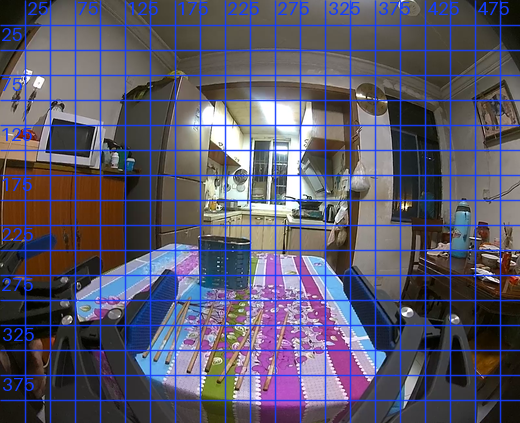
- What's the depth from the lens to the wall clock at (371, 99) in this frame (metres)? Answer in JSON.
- {"estimate_m": 1.47}
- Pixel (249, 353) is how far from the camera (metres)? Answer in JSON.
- {"estimate_m": 0.28}
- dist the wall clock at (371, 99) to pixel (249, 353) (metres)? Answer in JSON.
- {"estimate_m": 2.11}
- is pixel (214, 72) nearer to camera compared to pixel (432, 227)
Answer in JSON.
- {"estimate": false}
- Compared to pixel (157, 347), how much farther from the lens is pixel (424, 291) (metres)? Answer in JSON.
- {"estimate_m": 0.88}
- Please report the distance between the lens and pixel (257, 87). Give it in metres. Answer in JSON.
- {"estimate_m": 1.62}
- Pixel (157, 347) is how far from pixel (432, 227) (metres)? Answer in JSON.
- {"estimate_m": 2.21}
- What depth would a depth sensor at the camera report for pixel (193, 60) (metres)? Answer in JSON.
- {"estimate_m": 1.61}
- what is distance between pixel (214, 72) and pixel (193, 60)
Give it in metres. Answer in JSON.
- {"estimate_m": 0.35}
